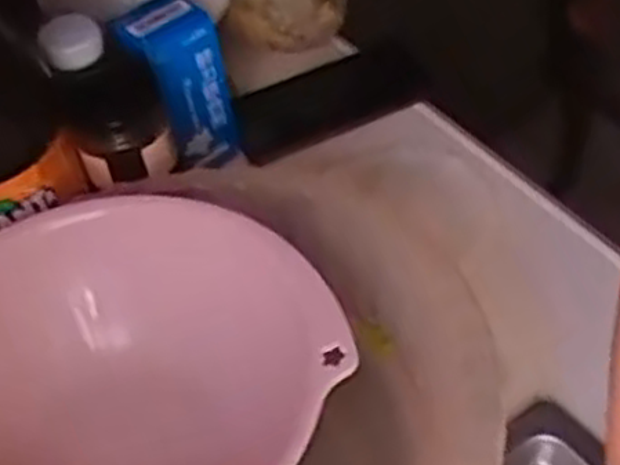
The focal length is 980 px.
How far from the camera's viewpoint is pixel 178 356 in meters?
0.587

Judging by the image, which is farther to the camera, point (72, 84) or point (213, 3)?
point (213, 3)

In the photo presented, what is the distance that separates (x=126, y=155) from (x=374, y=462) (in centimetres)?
24.3

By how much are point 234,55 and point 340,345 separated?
373 millimetres

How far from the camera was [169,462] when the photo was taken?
22.14 inches

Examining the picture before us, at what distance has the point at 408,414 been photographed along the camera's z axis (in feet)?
1.853

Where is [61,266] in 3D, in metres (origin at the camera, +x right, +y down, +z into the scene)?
(-0.139, 0.019, 0.580)

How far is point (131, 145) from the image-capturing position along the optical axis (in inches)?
24.27

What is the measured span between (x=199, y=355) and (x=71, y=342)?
0.072m

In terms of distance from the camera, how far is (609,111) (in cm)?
182.8

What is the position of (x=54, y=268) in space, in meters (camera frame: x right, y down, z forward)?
(-0.143, 0.019, 0.580)

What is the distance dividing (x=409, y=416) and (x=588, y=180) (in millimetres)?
1395

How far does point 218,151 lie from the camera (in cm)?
76.1

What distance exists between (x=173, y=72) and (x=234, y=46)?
121 mm

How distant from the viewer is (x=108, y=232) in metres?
0.580

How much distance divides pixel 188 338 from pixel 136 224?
0.240 ft

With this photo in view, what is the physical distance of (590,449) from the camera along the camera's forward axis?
556mm

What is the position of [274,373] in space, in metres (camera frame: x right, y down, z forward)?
(-0.019, 0.078, 0.558)

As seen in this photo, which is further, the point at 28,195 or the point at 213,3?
the point at 213,3

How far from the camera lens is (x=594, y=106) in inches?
71.37
